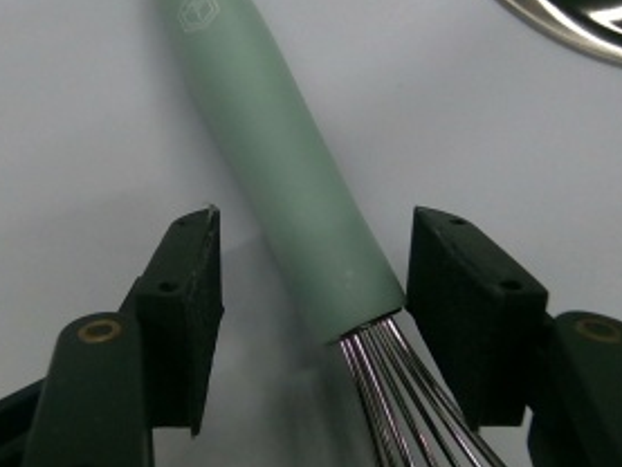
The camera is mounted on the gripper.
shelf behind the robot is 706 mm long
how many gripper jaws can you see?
two
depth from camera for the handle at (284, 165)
around 11.0 cm
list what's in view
A whisk with a green handle and metal wires, black gripper jaws, part of a shiny curved metal object, and a pale surface.
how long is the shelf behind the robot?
706 mm
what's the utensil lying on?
a plain pale surface
